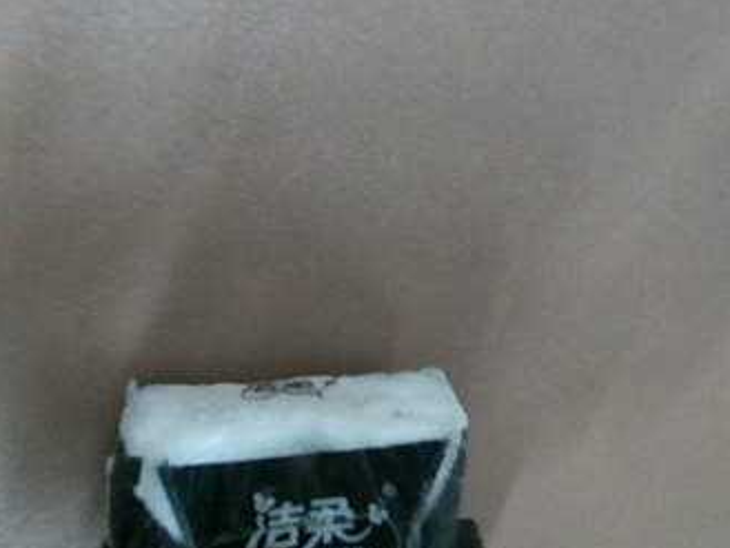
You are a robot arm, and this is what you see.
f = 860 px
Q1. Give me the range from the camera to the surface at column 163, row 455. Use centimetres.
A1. 11.8 centimetres.

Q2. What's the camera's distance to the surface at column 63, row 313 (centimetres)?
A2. 14.0 centimetres.

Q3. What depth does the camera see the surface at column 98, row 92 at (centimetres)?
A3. 13.2 centimetres.

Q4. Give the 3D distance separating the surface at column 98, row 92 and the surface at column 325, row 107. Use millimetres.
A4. 36 millimetres.

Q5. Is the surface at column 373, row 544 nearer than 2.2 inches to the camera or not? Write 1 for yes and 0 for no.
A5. 0

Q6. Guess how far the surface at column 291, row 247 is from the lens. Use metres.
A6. 0.143 metres.

